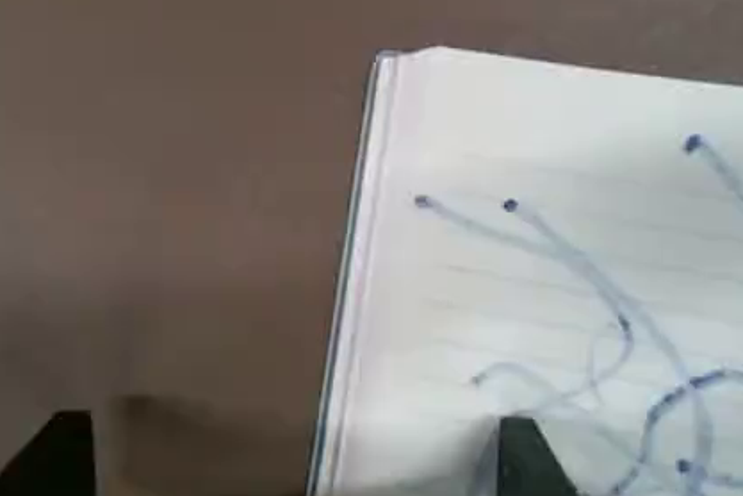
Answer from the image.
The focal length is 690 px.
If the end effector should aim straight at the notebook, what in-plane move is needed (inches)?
2.9 right, then 1.5 up
